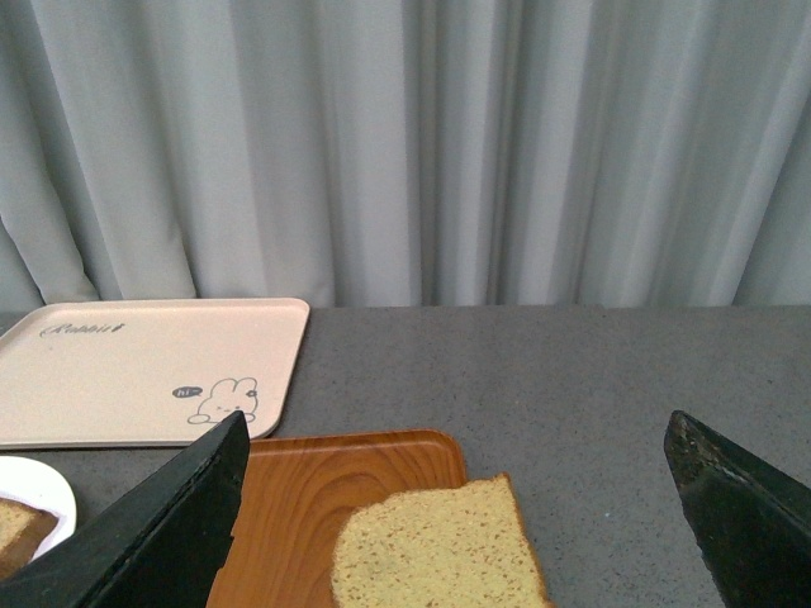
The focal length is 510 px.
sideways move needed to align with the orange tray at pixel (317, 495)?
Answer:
Left 8.4 centimeters
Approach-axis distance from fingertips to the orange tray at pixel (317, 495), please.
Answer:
21.5 centimeters
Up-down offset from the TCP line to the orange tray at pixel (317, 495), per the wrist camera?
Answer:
Down 28.1 centimeters
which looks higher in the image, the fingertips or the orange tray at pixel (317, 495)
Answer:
The fingertips
